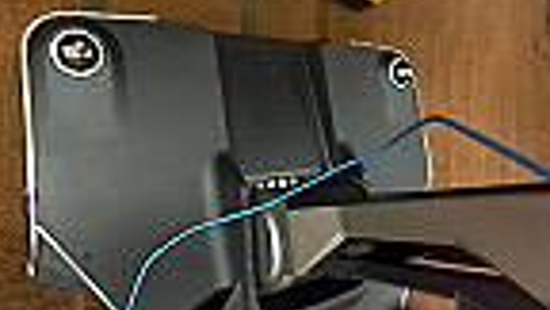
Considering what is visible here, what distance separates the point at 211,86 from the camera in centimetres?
48.5

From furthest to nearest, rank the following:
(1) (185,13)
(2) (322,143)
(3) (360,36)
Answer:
(3) (360,36) → (1) (185,13) → (2) (322,143)

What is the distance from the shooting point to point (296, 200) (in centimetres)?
41.4

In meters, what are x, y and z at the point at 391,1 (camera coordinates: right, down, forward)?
(0.364, -0.478, 1.068)

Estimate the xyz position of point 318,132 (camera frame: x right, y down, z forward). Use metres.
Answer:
(0.073, -0.038, 0.572)

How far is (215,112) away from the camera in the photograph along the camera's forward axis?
48.5 centimetres

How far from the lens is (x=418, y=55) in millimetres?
1122

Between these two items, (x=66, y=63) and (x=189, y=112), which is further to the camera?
(x=189, y=112)

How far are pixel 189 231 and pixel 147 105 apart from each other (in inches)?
6.67

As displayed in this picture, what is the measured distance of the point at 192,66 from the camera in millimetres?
477

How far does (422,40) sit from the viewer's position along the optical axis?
44.55 inches

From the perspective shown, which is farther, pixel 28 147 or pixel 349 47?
pixel 349 47

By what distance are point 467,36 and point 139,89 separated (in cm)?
125.0

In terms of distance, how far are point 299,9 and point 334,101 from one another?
434 millimetres

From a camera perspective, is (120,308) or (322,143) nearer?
(120,308)

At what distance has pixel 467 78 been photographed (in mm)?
1250

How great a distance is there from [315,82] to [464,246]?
42.1cm

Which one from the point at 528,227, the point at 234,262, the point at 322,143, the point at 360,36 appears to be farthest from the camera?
the point at 360,36

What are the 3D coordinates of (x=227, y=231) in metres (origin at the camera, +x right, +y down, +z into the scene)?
(-0.062, 0.099, 0.451)

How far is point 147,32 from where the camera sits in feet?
1.488

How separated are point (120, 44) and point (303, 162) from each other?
1.027 ft

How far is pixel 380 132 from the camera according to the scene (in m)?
0.624

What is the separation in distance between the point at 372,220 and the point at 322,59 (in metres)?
0.362
